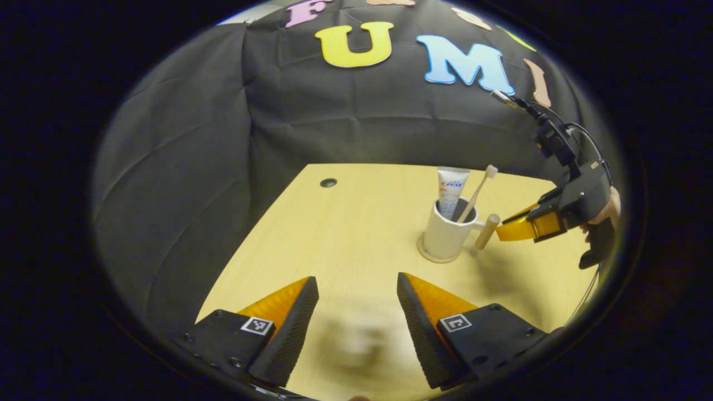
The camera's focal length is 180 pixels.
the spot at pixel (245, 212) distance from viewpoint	0.843 m.
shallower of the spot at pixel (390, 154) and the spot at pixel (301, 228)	The spot at pixel (301, 228).
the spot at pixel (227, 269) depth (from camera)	0.358 m.
